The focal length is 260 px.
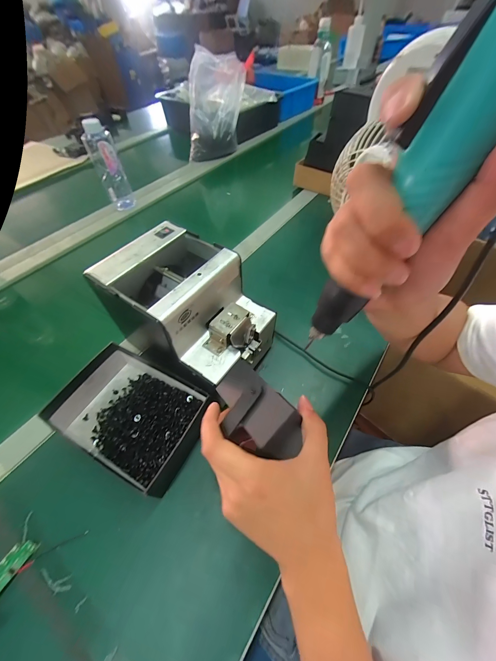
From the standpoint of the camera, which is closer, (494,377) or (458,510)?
(458,510)

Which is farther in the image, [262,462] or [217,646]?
[217,646]

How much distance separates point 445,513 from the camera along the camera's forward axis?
256 mm

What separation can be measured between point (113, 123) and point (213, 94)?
48.7cm

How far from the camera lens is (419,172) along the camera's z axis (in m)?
0.124

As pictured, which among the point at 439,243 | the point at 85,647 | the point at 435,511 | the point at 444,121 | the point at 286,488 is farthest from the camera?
the point at 435,511

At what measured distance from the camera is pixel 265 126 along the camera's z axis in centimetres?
101.4

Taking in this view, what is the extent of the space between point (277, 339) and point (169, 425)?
19.1 cm

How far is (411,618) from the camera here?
0.768ft

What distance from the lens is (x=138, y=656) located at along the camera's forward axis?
216mm

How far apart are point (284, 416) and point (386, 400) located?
42.2cm

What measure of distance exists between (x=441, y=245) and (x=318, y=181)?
63.7cm

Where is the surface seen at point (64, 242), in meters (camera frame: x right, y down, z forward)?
(-0.400, -0.193, 0.565)

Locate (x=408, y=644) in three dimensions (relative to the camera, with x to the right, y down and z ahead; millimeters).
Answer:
(135, 263, 217)

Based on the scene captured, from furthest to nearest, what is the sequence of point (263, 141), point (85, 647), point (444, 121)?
1. point (263, 141)
2. point (85, 647)
3. point (444, 121)

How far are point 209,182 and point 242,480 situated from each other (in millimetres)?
932

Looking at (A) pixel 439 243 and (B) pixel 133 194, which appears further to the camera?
(B) pixel 133 194

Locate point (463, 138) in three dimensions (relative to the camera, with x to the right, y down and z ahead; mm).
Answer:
(93, -83, 112)

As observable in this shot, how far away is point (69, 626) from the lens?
0.734ft

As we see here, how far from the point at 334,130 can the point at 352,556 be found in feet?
2.523

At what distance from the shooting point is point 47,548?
25.7cm

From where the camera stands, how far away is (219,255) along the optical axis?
295 mm

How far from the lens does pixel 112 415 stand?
0.329 m
